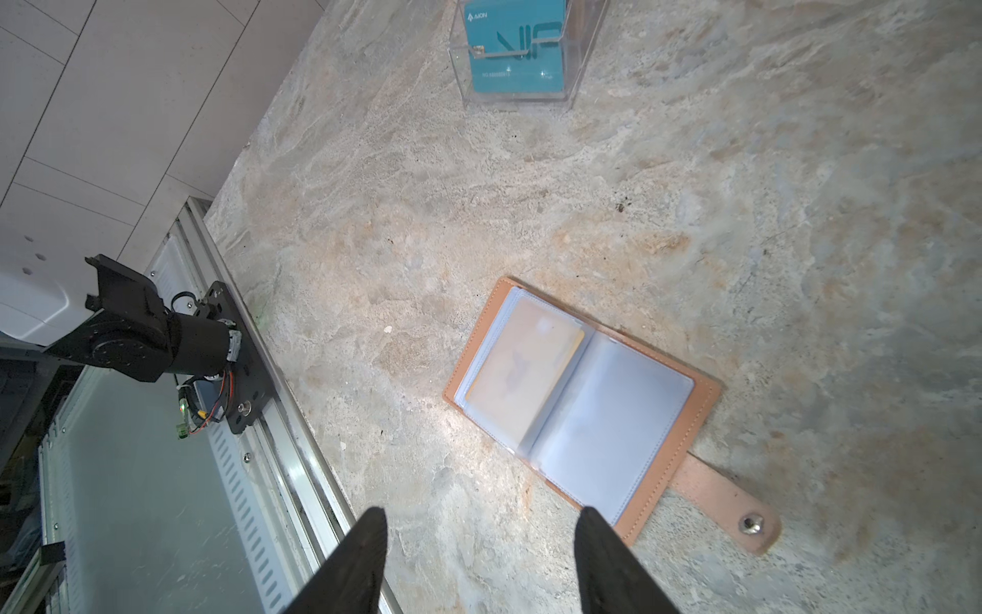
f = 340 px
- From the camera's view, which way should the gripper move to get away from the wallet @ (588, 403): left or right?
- left
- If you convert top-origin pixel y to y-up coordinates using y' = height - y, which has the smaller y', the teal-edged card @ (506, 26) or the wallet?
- the wallet
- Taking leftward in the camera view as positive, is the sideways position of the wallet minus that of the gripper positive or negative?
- negative
